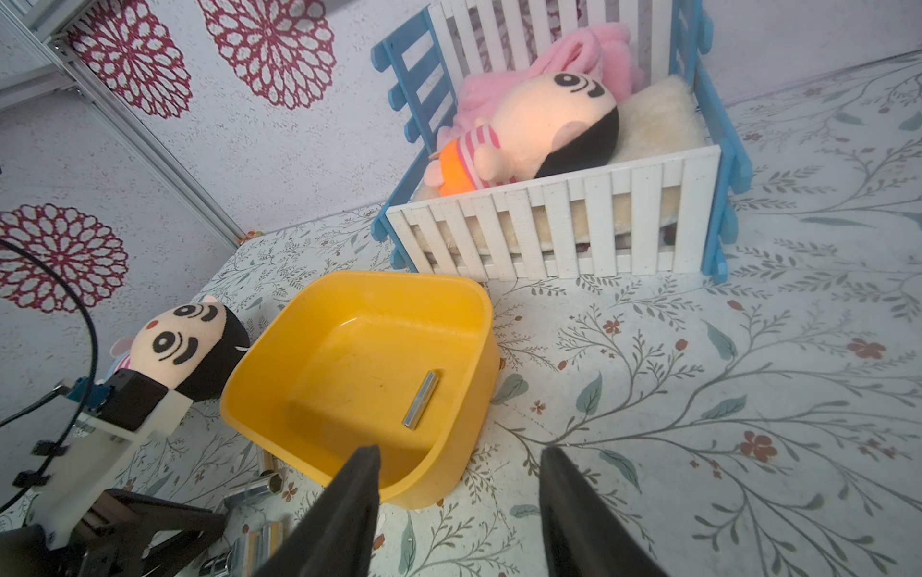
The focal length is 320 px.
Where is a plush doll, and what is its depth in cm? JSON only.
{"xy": [549, 133], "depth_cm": 26.9}
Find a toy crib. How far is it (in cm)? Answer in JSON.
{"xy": [709, 169], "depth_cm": 21.2}
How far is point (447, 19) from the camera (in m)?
0.426
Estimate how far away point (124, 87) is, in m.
0.606
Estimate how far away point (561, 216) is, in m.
0.269
